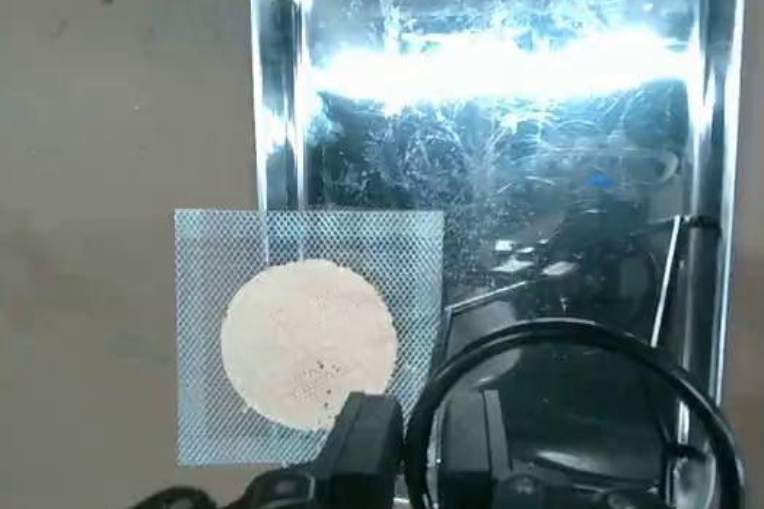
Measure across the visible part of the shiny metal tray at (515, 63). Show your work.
Real span ≈ 20.4 cm
Edge pixels: (256, 120), (735, 143)
Span in pixels = √((735 - 256)² + (143 - 120)²) = 480 px
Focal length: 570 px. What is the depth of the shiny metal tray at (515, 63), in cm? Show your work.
Distance from the camera = focal length × real span / span in pixels = 570 × 20.4 / 480 = 24.2 cm
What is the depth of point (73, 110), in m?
0.310
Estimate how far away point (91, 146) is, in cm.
31.0
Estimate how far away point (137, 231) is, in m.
0.309
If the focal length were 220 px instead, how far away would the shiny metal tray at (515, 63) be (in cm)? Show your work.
Distance from the camera = focal length × real span / span in pixels = 220 × 20.4 / 480 = 9.3 cm
